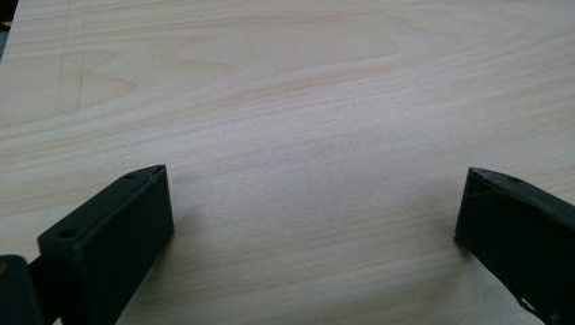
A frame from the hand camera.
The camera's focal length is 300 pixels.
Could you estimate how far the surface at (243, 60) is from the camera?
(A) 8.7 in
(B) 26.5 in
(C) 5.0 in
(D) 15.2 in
(C)
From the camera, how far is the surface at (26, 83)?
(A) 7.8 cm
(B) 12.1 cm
(B)
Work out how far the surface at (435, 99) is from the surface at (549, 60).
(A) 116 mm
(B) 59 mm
(B)
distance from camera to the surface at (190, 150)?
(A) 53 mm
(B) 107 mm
(B)
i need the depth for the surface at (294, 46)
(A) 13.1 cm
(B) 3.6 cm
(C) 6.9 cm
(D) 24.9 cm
(A)
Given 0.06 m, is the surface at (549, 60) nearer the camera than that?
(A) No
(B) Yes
(A)
